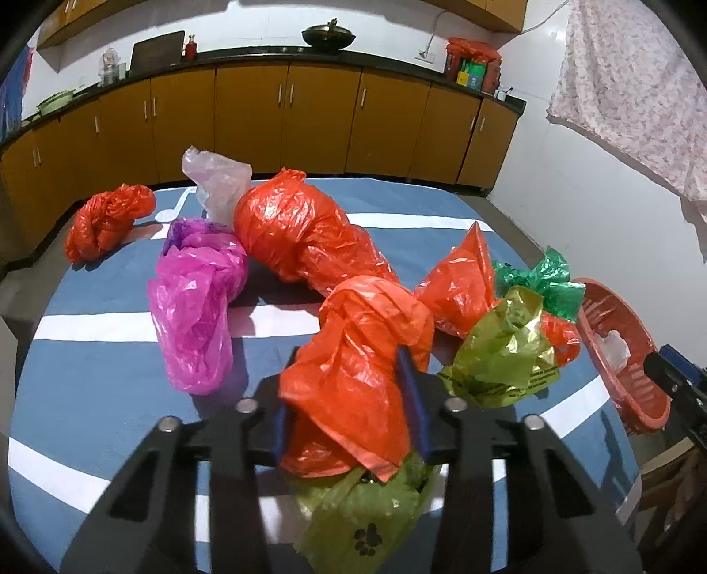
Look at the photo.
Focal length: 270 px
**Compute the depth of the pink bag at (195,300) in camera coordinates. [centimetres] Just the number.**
12.2

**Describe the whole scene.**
A gripper reaches over a table with a blue and white striped covering, where crumpled plastic bags in red-orange, pink, green and white are scattered. A red basket sits at the right side of the table. Behind it, brown cabinets with a dark countertop run along a white wall.

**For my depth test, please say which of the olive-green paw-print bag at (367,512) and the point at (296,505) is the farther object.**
point at (296,505)

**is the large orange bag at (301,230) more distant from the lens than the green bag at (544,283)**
no

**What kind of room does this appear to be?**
A kitchen

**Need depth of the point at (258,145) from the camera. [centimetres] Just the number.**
125.0

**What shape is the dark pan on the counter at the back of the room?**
Round and shallow

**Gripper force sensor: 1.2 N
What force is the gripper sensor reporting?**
The gripper force sensor reports 1.2 N.

